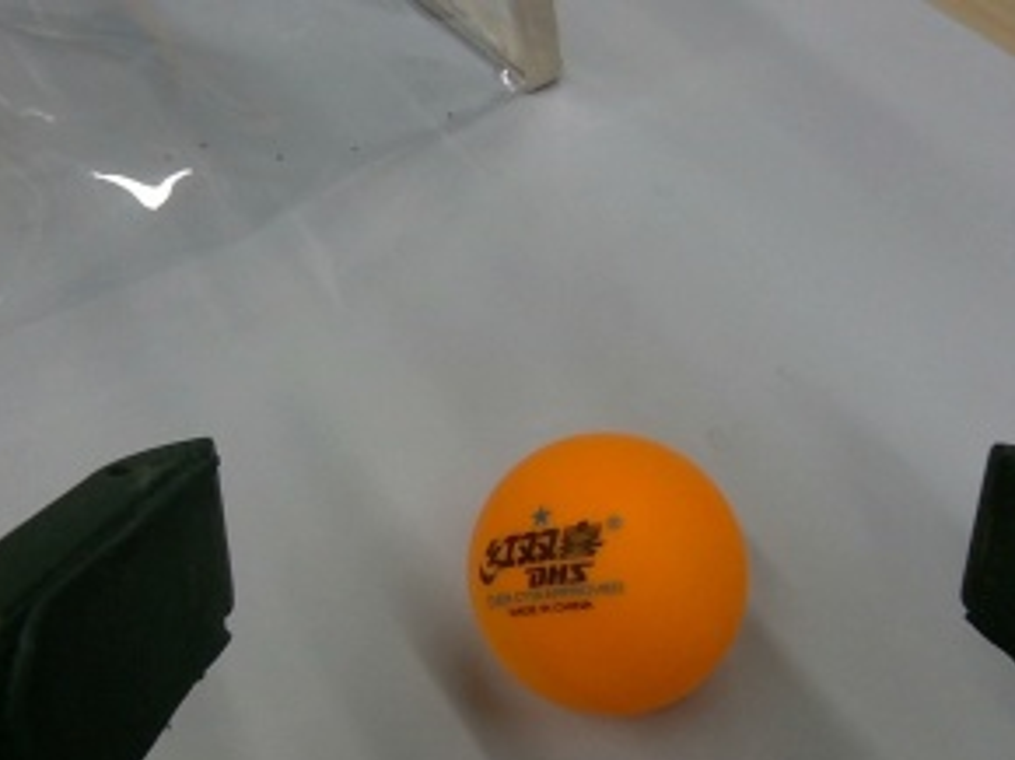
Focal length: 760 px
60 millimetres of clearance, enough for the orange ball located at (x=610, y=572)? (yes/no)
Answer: yes
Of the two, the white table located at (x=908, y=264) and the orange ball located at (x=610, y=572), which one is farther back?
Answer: The white table is further away.
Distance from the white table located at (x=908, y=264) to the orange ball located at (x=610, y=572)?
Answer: Estimated: 115 millimetres.
